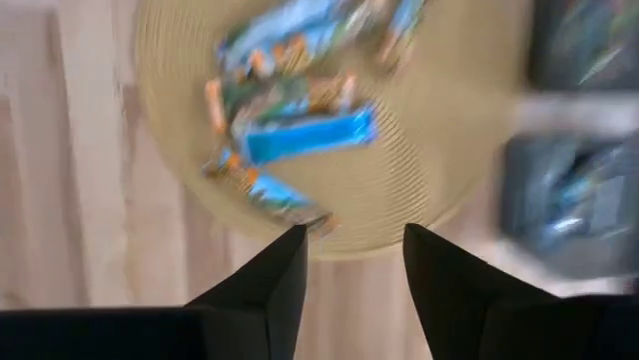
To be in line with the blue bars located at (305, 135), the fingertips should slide 2.7 cm left.
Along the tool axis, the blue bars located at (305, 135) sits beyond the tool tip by 19.8 cm.
